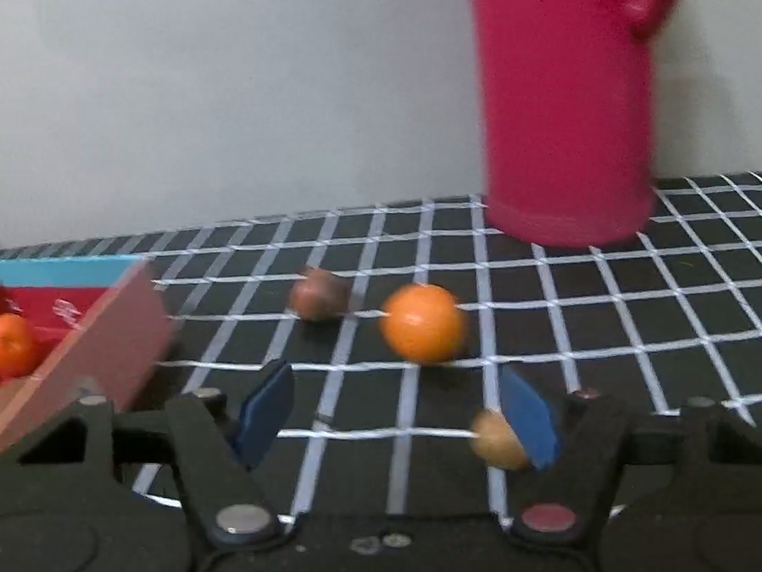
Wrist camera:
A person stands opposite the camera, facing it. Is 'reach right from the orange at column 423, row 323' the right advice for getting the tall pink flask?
no
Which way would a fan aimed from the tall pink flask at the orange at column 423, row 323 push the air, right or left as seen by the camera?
left
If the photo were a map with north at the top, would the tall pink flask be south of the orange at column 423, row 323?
no
